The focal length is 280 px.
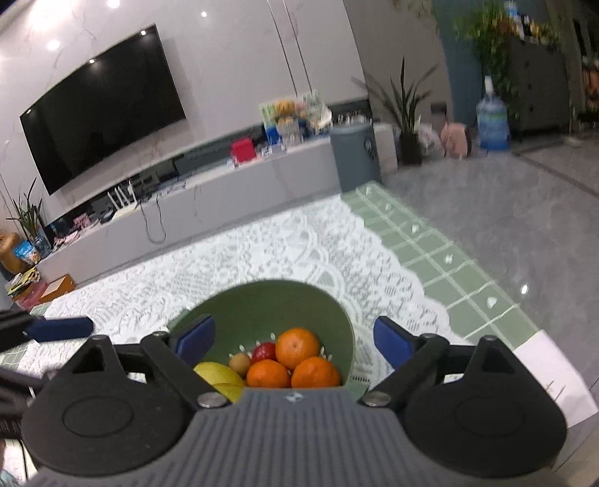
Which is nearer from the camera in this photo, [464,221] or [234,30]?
[464,221]

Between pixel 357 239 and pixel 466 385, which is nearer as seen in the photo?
pixel 466 385

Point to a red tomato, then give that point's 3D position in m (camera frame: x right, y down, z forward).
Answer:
(264, 351), at (-0.033, 0.107, 0.291)

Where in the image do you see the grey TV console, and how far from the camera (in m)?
(210, 209), 1.600 m

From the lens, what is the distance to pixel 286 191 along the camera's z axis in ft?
5.369

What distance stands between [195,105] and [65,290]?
1.582 meters

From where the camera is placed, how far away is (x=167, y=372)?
0.065m

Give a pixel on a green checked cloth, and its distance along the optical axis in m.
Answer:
(442, 262), 0.363 m

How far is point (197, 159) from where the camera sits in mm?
1720

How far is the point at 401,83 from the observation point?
1474mm

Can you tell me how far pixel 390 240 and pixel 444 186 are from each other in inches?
48.86

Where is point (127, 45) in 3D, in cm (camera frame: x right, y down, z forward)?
(-101.4, -125.1, 111.2)

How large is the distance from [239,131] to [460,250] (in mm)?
1623

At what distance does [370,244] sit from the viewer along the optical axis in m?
0.447

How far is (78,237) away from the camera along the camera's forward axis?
154.2 cm

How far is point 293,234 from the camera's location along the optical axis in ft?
1.752

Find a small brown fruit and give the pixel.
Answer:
(239, 361)

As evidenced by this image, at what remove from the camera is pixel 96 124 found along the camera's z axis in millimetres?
1315

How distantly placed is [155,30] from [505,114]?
2459 mm

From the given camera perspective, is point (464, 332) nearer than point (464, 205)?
Yes

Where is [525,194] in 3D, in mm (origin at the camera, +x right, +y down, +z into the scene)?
(1251, -312, 1118)
